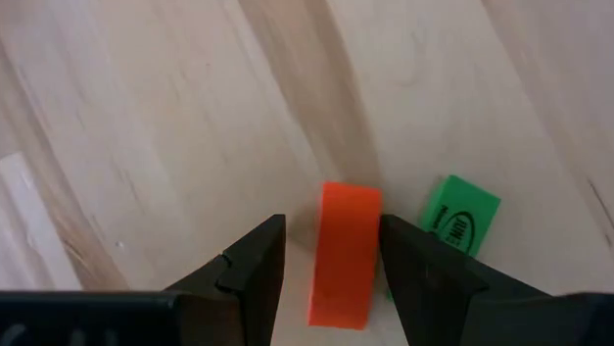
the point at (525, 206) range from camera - 0.111 meters
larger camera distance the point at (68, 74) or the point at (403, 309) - The point at (68, 74)
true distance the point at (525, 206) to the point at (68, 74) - 0.170 meters
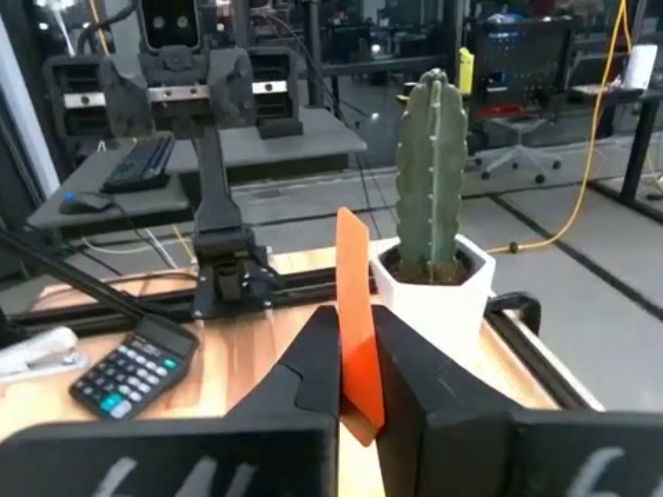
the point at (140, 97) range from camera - 0.330 meters
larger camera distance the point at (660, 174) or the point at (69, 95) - The point at (660, 174)
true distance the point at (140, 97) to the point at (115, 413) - 0.375 meters
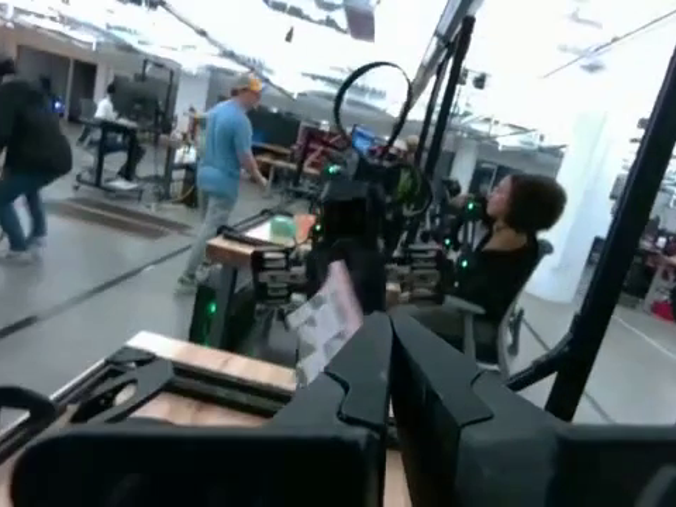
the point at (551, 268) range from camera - 5.259 meters
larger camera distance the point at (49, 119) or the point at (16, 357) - The point at (49, 119)
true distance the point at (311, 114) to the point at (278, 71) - 0.602 meters
